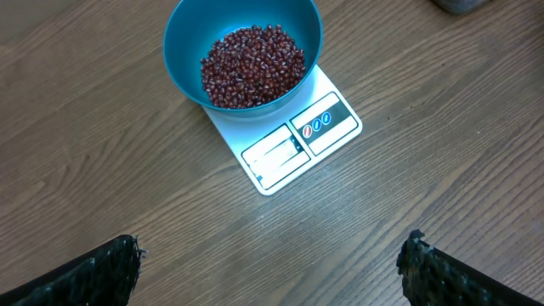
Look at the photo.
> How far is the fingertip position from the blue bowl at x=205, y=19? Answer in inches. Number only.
12.6
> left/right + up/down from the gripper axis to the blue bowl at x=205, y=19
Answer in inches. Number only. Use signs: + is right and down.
[-3.2, -2.8]
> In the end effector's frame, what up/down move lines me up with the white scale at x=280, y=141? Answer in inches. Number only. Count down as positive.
2.5
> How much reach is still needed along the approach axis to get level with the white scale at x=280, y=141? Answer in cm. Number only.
24.3
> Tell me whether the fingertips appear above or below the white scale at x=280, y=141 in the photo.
below
